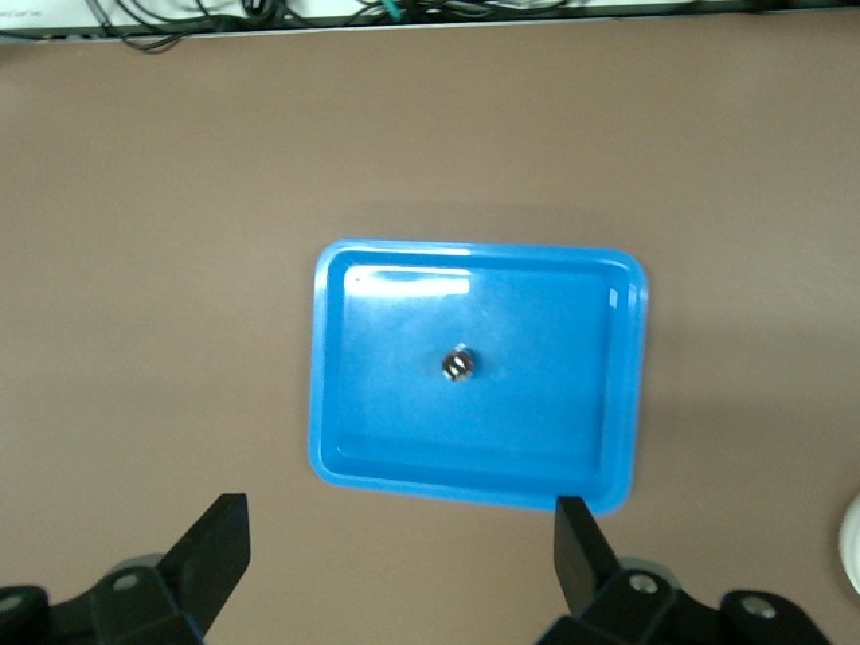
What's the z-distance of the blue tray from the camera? From the viewpoint of this photo, the blue tray is 551 mm away.
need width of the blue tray Measured across, the blue tray comes to 336 mm.
